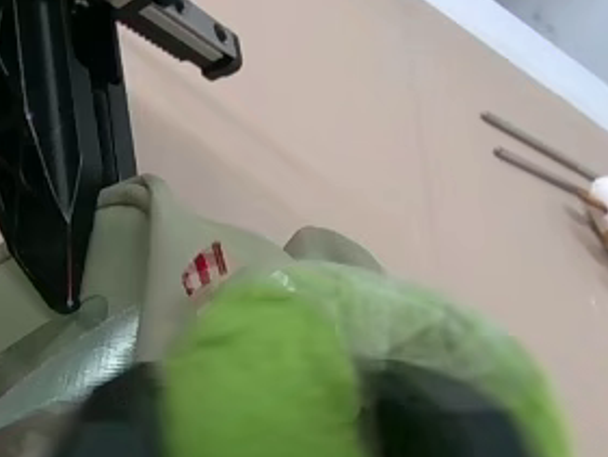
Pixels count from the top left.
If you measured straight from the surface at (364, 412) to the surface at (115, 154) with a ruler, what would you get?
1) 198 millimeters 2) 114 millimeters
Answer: 2)
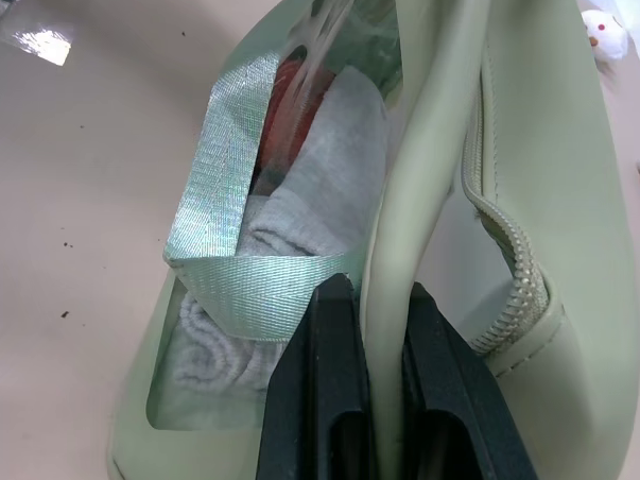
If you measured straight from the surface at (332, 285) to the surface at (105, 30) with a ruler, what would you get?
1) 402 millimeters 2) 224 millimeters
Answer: 2)
